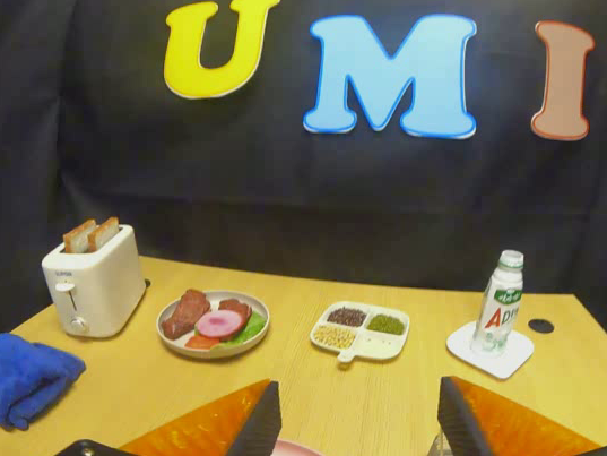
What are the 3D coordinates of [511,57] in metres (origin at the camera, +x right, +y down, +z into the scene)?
(0.406, -0.409, 0.576)

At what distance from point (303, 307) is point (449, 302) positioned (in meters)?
0.305

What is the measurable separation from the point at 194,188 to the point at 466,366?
0.692 meters

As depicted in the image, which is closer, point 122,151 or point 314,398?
point 314,398

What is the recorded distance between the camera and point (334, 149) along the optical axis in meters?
0.721

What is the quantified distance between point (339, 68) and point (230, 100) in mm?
247

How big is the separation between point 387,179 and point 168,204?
514mm

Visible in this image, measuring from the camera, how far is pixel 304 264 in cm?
80.6

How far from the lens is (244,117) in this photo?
2.439 ft

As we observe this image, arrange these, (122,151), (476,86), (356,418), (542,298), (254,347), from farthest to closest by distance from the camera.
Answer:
(122,151)
(542,298)
(476,86)
(254,347)
(356,418)

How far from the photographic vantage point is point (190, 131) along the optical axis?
78.0 cm

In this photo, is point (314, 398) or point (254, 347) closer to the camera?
point (314, 398)

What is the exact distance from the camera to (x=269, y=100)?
0.721 metres

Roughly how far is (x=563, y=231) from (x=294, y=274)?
620mm

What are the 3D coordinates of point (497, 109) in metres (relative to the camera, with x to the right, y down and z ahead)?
(0.379, -0.278, 0.618)

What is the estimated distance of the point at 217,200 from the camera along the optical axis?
2.659 feet

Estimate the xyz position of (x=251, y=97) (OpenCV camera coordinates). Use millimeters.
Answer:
(-119, -315, 728)

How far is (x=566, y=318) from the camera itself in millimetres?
592

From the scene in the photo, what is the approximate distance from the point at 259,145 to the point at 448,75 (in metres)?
0.422

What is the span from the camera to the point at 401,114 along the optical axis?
67.0cm

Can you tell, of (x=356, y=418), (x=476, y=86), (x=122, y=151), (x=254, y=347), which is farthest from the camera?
(x=122, y=151)

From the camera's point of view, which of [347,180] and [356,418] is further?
[347,180]

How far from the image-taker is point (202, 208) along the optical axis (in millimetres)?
825
